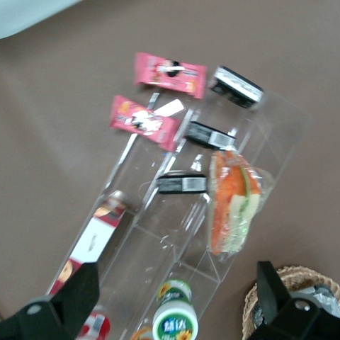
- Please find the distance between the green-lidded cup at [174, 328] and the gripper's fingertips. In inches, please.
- 8.7 in.
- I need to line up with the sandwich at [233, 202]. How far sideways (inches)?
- 2.0 in to the right.
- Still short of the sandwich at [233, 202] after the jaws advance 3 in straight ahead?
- Yes.
